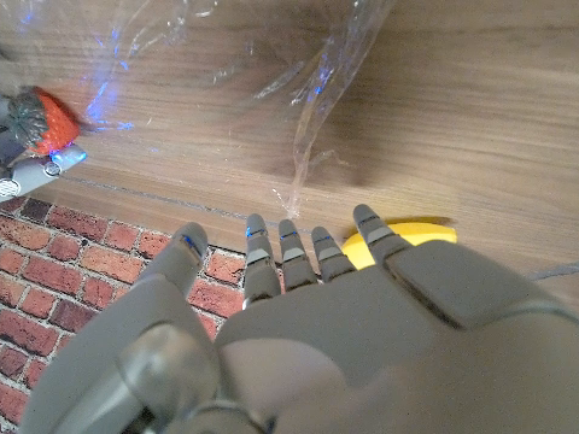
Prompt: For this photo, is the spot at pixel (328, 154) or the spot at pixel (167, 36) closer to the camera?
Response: spot at pixel (167, 36)

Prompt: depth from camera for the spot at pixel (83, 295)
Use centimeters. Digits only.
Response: 62.8

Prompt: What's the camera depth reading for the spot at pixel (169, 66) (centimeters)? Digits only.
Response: 14.7

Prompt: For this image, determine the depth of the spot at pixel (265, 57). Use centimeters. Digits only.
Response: 12.9

